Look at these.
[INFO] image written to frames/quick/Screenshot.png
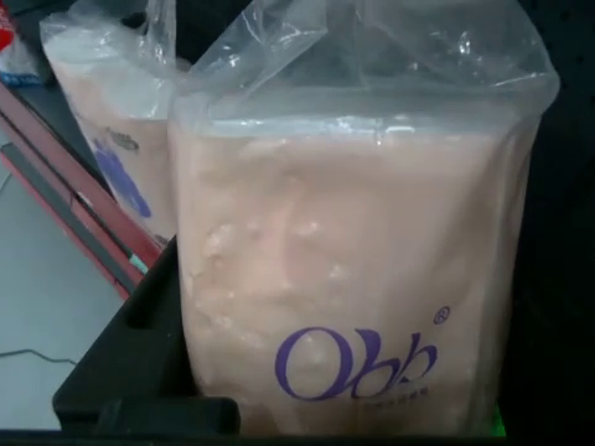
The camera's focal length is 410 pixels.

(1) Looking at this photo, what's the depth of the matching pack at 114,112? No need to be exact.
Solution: 0.28 meters.
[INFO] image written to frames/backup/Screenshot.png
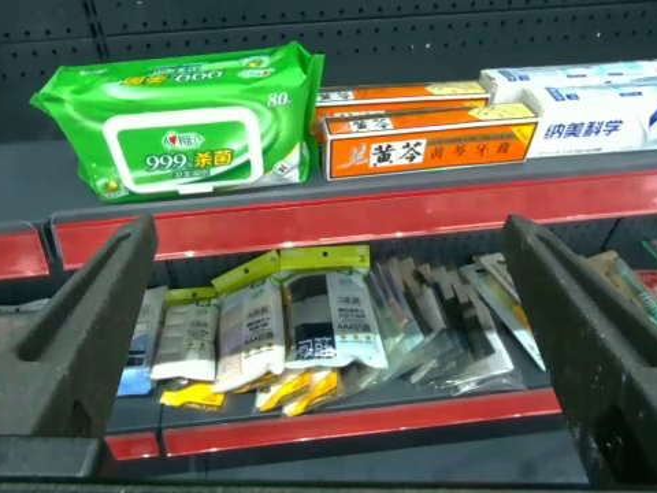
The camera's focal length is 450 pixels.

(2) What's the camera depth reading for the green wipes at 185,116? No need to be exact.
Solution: 0.34 meters.
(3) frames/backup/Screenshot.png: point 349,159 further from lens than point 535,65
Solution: No.
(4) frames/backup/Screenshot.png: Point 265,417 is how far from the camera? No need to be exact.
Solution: 0.77 meters.
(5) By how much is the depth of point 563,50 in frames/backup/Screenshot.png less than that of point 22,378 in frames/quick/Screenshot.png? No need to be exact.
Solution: 0.62 meters.
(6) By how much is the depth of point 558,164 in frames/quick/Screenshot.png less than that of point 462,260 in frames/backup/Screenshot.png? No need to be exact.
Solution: 0.66 meters.
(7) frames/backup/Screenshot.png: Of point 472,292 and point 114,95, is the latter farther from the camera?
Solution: No.
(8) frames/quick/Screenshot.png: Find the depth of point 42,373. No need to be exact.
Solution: 1.32 meters.
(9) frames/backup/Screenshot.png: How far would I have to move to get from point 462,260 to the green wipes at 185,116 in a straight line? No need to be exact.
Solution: 0.82 meters.
